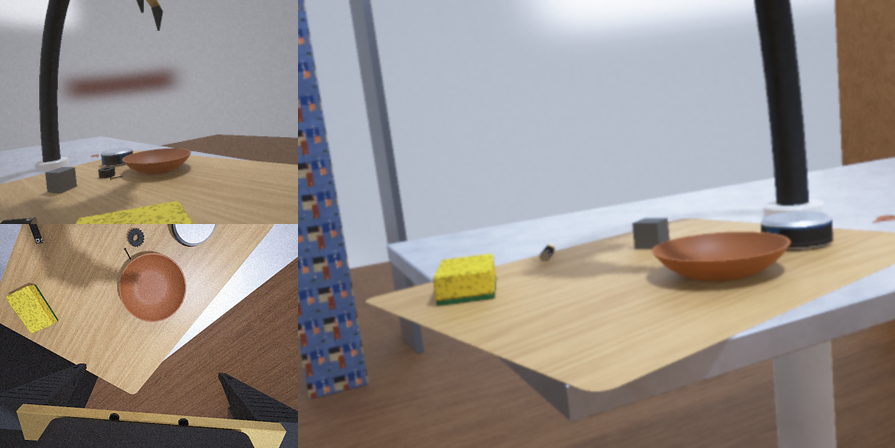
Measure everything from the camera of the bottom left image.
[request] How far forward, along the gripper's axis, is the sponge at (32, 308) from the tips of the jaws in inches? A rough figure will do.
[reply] around 10 inches
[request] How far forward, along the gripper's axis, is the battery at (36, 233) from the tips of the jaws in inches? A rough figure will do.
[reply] around 11 inches
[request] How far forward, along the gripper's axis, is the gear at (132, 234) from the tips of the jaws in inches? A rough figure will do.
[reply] around 12 inches
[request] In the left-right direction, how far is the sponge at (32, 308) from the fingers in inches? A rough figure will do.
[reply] left by 11 inches
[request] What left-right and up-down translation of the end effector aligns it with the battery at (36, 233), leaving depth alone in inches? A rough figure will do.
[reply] left by 10 inches, up by 5 inches
